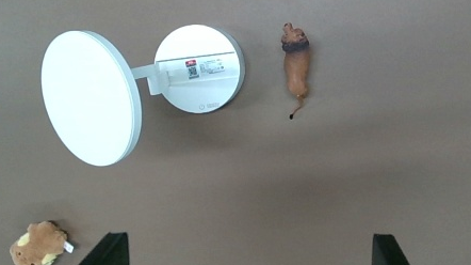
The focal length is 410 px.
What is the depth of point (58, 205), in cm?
62.7
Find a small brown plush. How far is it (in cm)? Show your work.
Pixel: (38, 247)
Edges: (23, 234), (53, 261)
Size in pixels = sqrt((53 - 23)^2 + (261 - 234)^2) = 40 px
Physical size ≈ 6.0 cm
Depth = focal length * physical size / size in pixels = 410 * 6.0 / 40 = 61.5 cm
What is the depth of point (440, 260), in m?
0.573
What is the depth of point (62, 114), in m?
0.367
